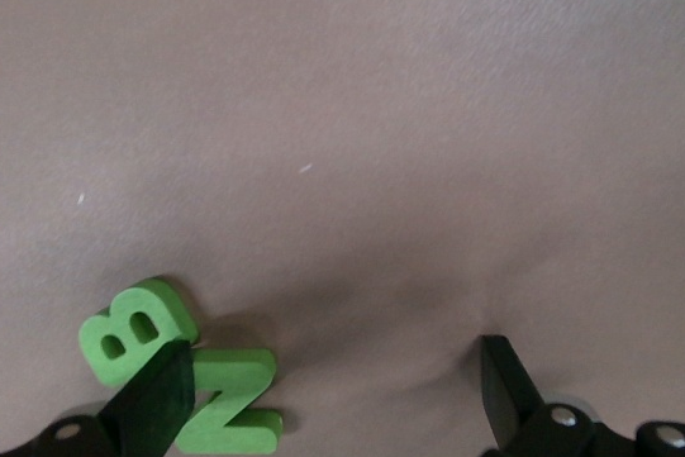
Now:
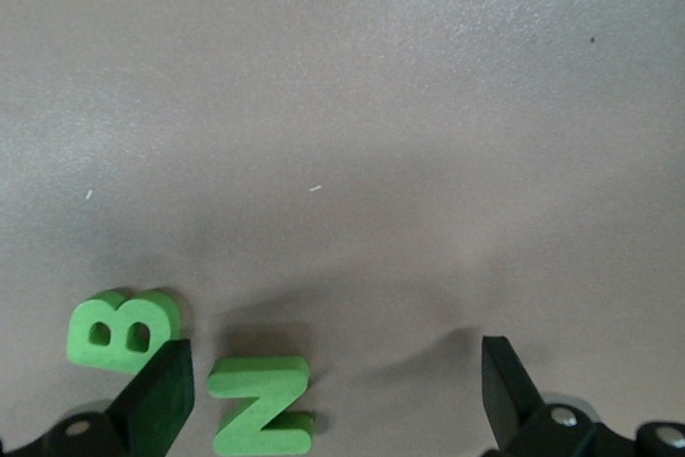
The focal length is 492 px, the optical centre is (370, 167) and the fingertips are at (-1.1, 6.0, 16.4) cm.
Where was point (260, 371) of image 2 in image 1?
[222, 363]
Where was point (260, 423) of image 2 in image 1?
[223, 419]
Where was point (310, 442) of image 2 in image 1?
[277, 441]
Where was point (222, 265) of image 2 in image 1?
[219, 259]
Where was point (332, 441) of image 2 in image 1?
[302, 442]
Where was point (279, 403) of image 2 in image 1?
[243, 398]
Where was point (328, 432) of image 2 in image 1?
[298, 432]
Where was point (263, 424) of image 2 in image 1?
[227, 421]
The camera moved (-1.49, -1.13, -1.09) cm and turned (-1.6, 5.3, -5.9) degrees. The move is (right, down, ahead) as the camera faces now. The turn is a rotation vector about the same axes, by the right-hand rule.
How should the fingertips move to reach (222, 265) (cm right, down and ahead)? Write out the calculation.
In image 1: (219, 259)
Lens distortion: small
Without the rotation = (219, 259) rotated by (1.6, -5.3, 5.9) degrees = (160, 229)
Disparity in x = 160 − 222 = -62 px
Pixels from centre = 160 − 370 = -210 px
Depth = (focal length × move right − pixels from centre × move ahead) ÷ disparity = (492 × (-1.49) − (-210) × (-1.09)) ÷ (-62) = (-733.08 − 228.9) ÷ (-62) = -961.98 ÷ (-62) = 15.5 cm
Right of the camera = (x − centre x) × depth ÷ focal length = (222 − 370) × 15.5 ÷ 492 = -4.7 cm
Down from the camera = (y − centre y) × depth ÷ focal length = (265 − 167) × 15.5 ÷ 492 = 3.1 cm
Offset = (right, down, depth) − fingertips = (-4.7, 3.1, 15.5) − (-1.1, 6.0, 16.4) = (-3.6, -2.9, -0.9) cm
Would closing now pinch that exact spot? no
